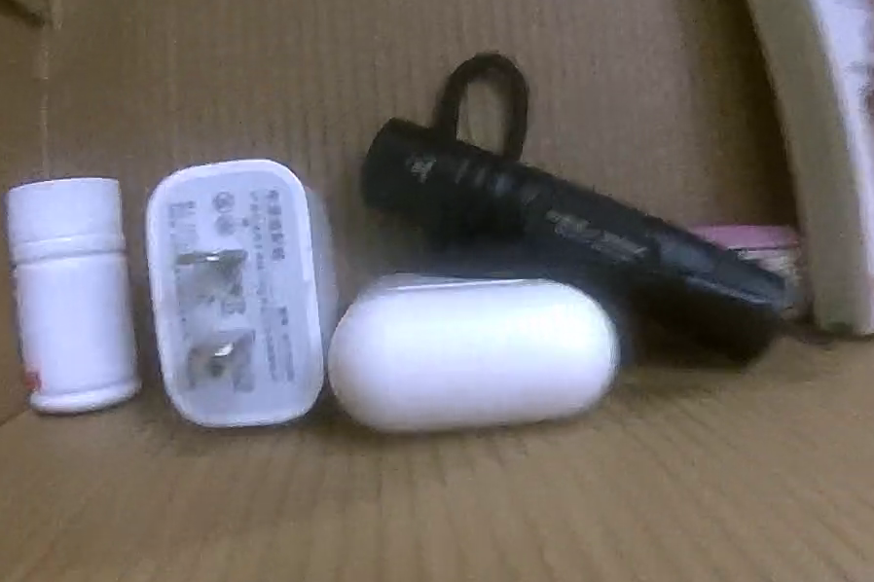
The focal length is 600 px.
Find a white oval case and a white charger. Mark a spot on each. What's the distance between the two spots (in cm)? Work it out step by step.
White oval case: pixel (473, 353), depth ≈ 7.9 cm
White charger: pixel (234, 290), depth ≈ 8.3 cm
Offset across the image ≈ 3.5 cm
Depth offset = 8.3 - 7.9 = 0.4 cm
Distance = sqrt(offset across the image^2 + depth offset^2) = sqrt(3.5^2 + 0.4^2) = 3.5 cm
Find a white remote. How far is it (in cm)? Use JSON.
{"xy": [799, 71], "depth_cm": 10.7}
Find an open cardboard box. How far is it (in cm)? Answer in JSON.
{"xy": [429, 567], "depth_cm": 6.2}
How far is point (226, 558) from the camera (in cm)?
6.4
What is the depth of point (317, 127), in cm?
11.9
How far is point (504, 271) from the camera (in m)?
0.10
